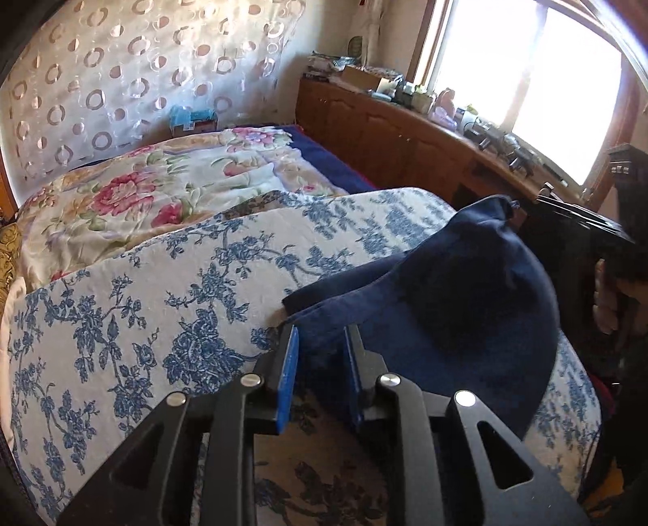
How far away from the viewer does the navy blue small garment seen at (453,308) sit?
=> 0.137 m.
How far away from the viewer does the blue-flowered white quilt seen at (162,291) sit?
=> 0.147 m.
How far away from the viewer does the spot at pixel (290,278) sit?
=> 0.178 m.
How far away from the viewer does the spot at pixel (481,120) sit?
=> 1.055 m.
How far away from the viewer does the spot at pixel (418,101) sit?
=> 1.230 m.
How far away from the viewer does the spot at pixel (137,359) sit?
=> 0.113 m.
